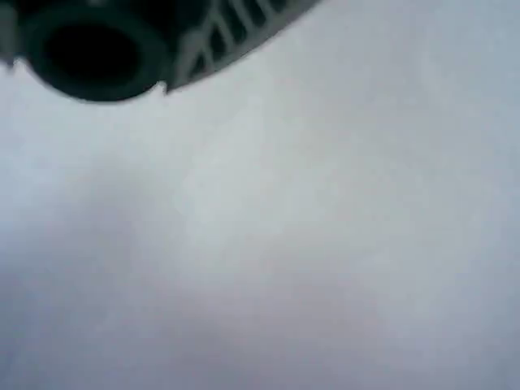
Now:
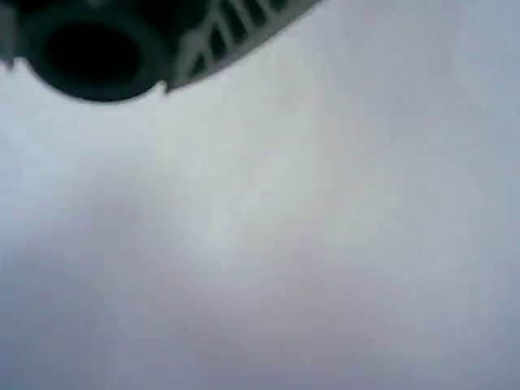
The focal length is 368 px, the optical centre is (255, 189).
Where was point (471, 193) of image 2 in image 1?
[487, 208]
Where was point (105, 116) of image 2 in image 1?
[133, 117]
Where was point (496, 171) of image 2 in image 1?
[512, 188]
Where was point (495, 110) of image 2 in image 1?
[516, 129]
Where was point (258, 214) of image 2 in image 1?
[277, 220]
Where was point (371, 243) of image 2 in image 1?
[386, 253]
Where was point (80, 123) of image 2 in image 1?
[106, 123]
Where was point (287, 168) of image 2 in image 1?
[309, 176]
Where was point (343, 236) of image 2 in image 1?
[359, 245]
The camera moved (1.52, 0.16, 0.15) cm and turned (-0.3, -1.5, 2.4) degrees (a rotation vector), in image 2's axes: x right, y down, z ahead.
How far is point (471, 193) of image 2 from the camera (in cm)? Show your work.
Same point in image 1: (487, 208)
Lens distortion: small
With the camera's turn undone = (487, 208) rotated by (0.3, 1.5, -2.4) degrees = (501, 196)
Disparity in x = 501 - 471 = 30 px
Pixels from centre = 501 - 255 = 246 px
Depth = (focal length * move right - pixels from centre * move ahead) / disparity = (368 * 1.52 - 246 * 0.15) / 30 = (559.36 - 36.9) / 30 = 522.46 / 30 = 17.4 cm
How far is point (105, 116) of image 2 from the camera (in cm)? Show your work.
Same point in image 1: (133, 117)
Lens distortion: small
With the camera's turn undone = (133, 117) rotated by (0.3, 1.5, -2.4) degrees = (141, 121)
Disparity in x = 141 - 105 = 36 px
Pixels from centre = 141 - 255 = -114 px
Depth = (focal length * move right - pixels from centre * move ahead) / disparity = (368 * 1.52 - (-114) * 0.15) / 36 = (559.36 - (-17.1)) / 36 = 576.46 / 36 = 16.0 cm
